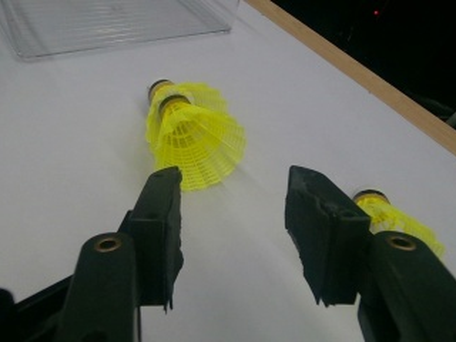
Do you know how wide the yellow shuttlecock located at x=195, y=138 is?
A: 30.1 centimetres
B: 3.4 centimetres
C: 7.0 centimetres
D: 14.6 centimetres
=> C
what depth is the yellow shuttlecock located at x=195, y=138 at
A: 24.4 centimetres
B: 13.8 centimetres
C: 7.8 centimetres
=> A
